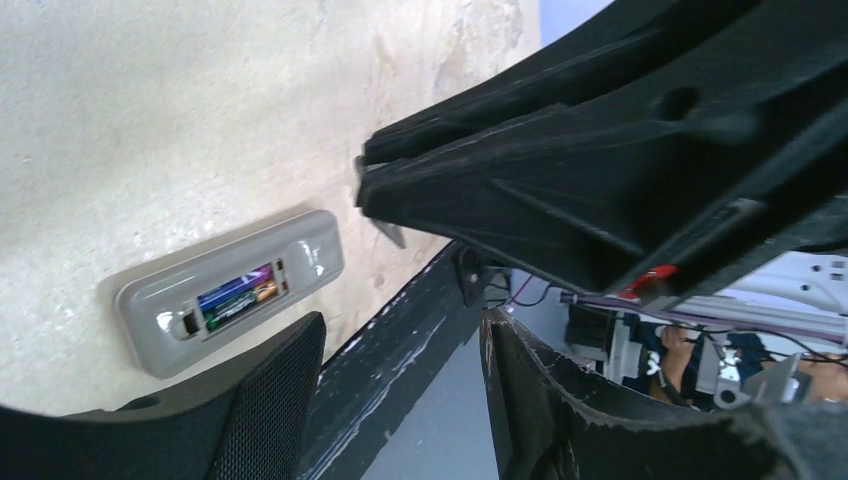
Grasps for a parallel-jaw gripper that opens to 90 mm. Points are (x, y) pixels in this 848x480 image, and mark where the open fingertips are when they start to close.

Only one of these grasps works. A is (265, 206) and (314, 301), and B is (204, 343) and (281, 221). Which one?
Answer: A

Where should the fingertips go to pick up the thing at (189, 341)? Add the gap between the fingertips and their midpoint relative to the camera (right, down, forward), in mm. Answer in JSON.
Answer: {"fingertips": [[230, 219], [262, 332]], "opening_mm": 71, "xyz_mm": [-104, 20, 243]}

